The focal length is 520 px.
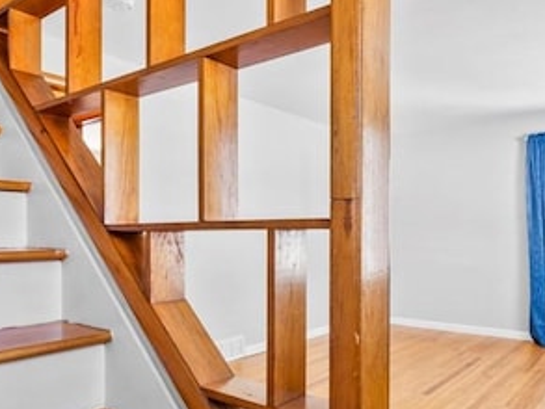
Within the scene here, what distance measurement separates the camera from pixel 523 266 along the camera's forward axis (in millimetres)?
5198

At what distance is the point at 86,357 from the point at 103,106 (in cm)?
55

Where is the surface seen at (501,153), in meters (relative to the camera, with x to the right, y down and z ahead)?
(2.38, -0.54, 5.31)

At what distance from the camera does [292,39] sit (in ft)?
2.87

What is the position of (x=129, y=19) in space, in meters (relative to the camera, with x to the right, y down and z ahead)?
(-0.81, -1.06, 2.93)

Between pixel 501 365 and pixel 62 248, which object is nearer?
pixel 62 248

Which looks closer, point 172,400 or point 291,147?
point 172,400

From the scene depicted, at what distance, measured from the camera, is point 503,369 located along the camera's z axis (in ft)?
13.6

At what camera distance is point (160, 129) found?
12.6 ft

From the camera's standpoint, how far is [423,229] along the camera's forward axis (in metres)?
5.86

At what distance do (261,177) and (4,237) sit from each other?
134 inches

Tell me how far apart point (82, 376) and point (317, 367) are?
121 inches

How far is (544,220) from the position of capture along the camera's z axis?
489 cm

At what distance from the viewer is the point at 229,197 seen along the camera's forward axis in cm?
100

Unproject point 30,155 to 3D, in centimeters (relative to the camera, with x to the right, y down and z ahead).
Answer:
(-67, -14, 145)

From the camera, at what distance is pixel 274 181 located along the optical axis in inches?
193

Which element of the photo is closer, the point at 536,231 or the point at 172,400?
the point at 172,400

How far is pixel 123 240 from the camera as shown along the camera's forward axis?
3.92 feet

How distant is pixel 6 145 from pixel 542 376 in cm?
398

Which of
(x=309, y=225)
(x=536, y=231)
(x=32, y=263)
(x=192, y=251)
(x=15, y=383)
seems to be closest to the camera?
(x=309, y=225)

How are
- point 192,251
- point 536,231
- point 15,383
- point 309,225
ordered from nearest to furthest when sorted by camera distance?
point 309,225, point 15,383, point 192,251, point 536,231

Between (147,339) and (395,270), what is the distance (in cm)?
536

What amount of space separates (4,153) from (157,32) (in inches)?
29.8
